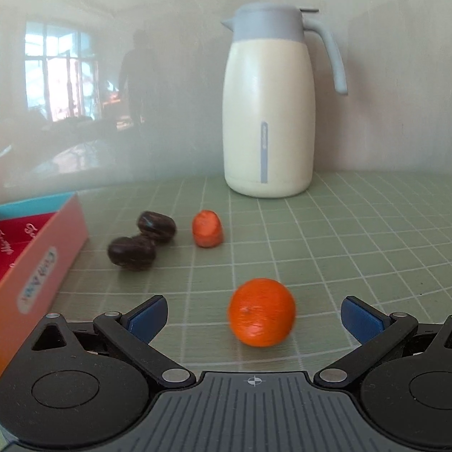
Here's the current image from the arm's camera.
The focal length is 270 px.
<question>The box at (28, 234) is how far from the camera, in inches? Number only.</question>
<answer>9.8</answer>
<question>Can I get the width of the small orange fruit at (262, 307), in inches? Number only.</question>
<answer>1.6</answer>
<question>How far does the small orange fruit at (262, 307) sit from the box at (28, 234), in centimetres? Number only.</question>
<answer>31.2</answer>
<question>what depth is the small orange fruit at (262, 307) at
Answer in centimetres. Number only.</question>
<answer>14.5</answer>
